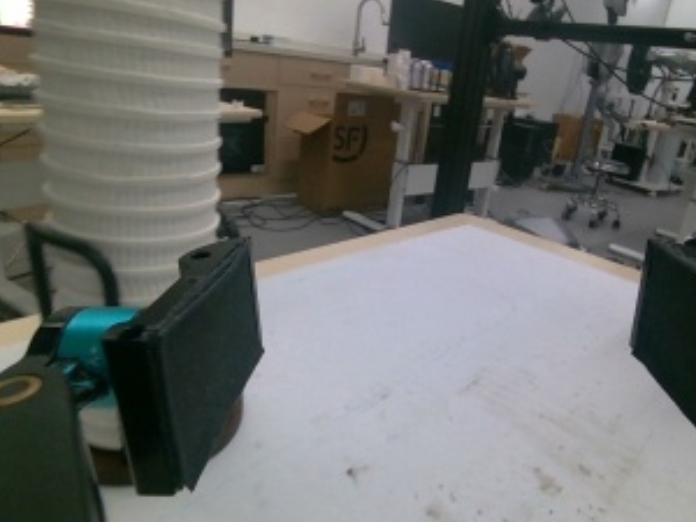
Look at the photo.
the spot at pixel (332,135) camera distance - 2.62 m
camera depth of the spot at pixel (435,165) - 2.51 m
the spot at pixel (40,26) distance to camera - 0.21 m
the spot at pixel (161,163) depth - 0.23 m
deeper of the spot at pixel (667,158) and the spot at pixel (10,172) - The spot at pixel (667,158)
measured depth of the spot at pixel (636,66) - 4.15 m
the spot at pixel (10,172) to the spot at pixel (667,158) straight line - 4.80 m
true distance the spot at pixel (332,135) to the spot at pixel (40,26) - 2.48 m
